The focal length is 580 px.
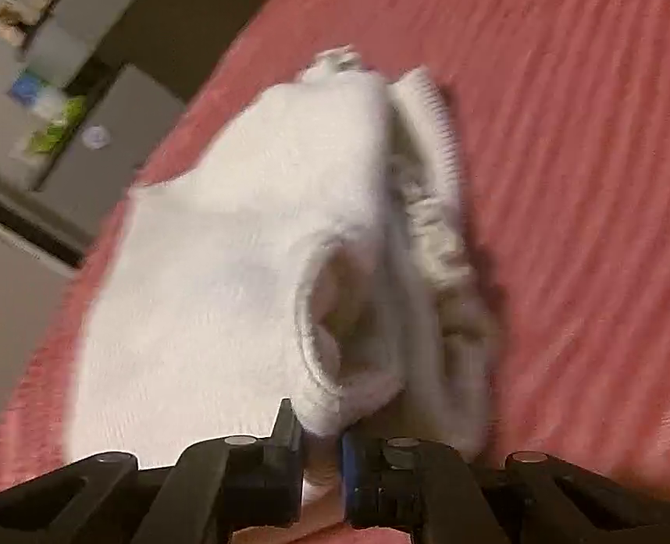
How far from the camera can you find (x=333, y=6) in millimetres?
488

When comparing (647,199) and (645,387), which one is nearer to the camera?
(645,387)

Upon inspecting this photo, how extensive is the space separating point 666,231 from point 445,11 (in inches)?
9.08

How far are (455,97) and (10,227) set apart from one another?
145.7 cm

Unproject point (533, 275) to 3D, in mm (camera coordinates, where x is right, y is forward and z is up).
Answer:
(73, 205, -1)

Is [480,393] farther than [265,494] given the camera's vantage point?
Yes

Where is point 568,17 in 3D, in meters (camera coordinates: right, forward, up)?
(0.119, 0.259, 0.129)

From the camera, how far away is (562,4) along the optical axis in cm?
26.8

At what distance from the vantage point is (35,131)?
1521 mm

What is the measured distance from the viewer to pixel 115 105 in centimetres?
131.0

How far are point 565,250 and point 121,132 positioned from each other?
4.369 feet

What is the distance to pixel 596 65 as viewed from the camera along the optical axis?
230mm

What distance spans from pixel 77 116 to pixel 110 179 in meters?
0.19

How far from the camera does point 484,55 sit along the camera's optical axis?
0.29 metres

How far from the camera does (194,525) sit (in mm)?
69

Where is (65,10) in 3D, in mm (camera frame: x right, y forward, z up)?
(-645, 1196, 634)

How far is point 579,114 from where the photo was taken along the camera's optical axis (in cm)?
22.5

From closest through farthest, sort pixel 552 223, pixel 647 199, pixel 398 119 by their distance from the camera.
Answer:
pixel 647 199 → pixel 552 223 → pixel 398 119

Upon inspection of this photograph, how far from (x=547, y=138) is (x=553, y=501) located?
19.0 centimetres

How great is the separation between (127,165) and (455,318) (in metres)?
1.33

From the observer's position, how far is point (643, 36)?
21.9 centimetres

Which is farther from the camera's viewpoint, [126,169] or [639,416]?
[126,169]

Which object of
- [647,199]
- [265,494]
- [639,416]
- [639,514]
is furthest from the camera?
[647,199]
